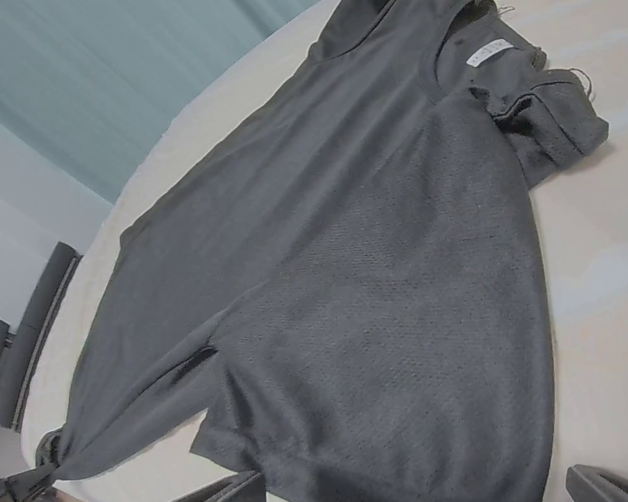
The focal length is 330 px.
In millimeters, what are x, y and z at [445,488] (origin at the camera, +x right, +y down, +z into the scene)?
(35, 68, 75)

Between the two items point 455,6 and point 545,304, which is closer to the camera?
point 545,304

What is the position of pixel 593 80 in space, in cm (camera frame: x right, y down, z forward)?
(13.7, -9.8, 12.7)

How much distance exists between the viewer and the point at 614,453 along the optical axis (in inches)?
2.09

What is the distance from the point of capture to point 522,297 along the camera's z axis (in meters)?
0.089

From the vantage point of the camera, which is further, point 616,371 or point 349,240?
point 349,240

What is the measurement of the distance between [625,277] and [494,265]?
1.77 inches

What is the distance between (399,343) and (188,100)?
2.098 meters

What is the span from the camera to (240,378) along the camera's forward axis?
0.159m

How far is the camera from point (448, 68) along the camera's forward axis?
0.696 feet

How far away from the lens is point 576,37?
0.510 ft

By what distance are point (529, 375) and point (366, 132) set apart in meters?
0.187

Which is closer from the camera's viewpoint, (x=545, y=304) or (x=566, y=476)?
(x=566, y=476)

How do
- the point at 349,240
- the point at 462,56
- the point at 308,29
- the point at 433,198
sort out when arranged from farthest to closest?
the point at 308,29
the point at 462,56
the point at 349,240
the point at 433,198

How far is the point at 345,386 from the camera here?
11.8cm

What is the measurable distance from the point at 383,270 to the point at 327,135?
152 millimetres

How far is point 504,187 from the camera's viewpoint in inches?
4.68

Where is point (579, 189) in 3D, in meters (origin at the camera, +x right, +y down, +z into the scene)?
(0.100, -0.028, 0.102)

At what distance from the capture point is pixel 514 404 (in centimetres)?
7.3

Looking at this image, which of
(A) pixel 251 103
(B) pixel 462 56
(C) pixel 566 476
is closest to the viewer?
(C) pixel 566 476

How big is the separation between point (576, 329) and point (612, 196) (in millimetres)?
57

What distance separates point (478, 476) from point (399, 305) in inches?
2.70

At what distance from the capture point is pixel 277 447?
0.401ft
